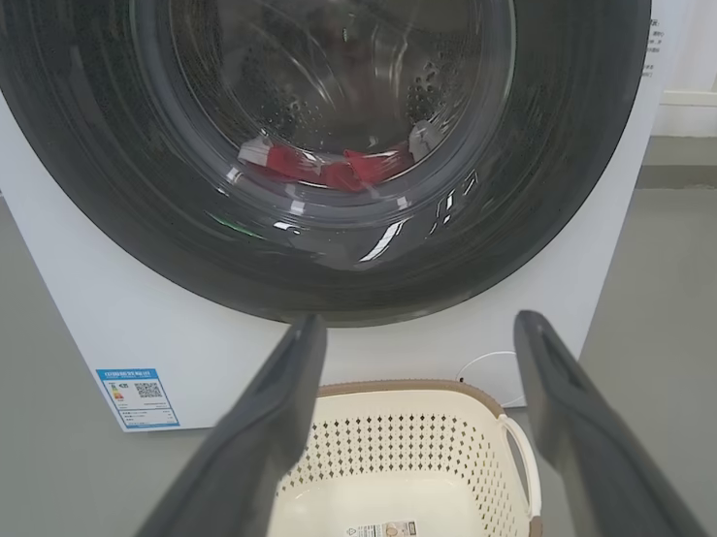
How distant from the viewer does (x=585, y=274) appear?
20.32 inches

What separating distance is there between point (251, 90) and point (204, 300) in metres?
0.223

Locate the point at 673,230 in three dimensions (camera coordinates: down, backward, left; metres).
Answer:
(-0.098, -1.107, -0.801)

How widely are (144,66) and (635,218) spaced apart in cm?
115.0

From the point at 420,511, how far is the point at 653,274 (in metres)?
0.740

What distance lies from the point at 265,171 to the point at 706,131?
166.9cm

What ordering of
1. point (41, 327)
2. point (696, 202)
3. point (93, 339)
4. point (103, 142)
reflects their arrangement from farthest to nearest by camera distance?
point (696, 202)
point (41, 327)
point (93, 339)
point (103, 142)

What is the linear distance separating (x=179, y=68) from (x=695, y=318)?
92.9cm

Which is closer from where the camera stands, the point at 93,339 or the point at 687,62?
the point at 93,339

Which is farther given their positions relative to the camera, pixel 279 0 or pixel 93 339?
pixel 93 339

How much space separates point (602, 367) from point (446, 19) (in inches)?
23.46

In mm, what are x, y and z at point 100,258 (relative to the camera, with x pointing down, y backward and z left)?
(-9, -504, 254)

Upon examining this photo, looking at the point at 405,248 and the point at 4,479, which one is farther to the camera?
the point at 4,479

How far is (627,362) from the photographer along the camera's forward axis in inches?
29.26

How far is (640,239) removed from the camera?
1073mm

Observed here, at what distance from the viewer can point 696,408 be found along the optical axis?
25.64 inches

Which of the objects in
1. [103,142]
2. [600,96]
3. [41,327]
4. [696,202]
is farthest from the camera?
[696,202]

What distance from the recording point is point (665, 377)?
70.8cm

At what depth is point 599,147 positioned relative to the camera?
0.377 m

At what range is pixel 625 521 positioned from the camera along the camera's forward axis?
0.056 meters

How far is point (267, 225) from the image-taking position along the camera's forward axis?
0.477m

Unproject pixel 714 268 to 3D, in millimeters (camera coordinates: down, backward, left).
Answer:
(-2, -960, -798)

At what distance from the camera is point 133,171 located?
1.408 feet
